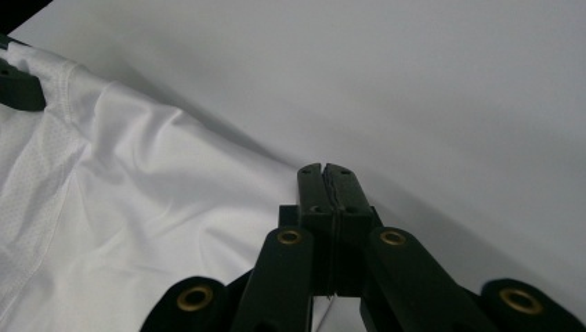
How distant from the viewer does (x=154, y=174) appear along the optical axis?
14.5cm

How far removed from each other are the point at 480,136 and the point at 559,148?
0.03 m

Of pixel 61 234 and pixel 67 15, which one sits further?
pixel 67 15

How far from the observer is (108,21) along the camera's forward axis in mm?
319

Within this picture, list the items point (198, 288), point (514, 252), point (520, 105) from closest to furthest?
point (198, 288) < point (514, 252) < point (520, 105)

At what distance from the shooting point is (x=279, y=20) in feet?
0.73

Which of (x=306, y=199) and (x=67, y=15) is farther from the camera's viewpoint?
(x=67, y=15)

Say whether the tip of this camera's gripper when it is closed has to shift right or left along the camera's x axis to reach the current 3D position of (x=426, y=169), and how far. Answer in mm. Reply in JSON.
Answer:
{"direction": "right", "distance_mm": 52}

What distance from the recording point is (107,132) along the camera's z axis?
0.526ft

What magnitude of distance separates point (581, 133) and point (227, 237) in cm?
15.1

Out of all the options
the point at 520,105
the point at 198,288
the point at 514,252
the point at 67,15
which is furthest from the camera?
the point at 67,15

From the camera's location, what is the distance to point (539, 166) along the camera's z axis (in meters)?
0.12

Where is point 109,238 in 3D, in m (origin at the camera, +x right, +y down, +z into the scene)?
(-0.095, 0.038, 0.156)

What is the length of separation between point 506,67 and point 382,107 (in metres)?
0.06

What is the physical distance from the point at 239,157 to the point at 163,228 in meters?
0.05

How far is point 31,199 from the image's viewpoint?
0.18 metres

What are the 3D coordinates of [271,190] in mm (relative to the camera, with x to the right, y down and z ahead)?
(-8, 9, 112)

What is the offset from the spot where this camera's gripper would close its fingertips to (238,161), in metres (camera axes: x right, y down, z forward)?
(-0.031, -0.008, 0.011)

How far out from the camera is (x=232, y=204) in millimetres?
120

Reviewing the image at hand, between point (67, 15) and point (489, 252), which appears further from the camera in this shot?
point (67, 15)

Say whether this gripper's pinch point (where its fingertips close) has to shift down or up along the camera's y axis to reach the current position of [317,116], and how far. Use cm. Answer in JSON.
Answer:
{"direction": "up", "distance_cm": 3.4}

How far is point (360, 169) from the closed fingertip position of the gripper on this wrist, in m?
0.04

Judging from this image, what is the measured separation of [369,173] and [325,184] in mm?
59

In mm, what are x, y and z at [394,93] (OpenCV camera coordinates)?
(55, -39, 161)

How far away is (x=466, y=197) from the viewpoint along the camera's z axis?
0.13m

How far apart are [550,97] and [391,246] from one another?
0.13 metres

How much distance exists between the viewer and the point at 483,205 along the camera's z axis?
0.401 feet
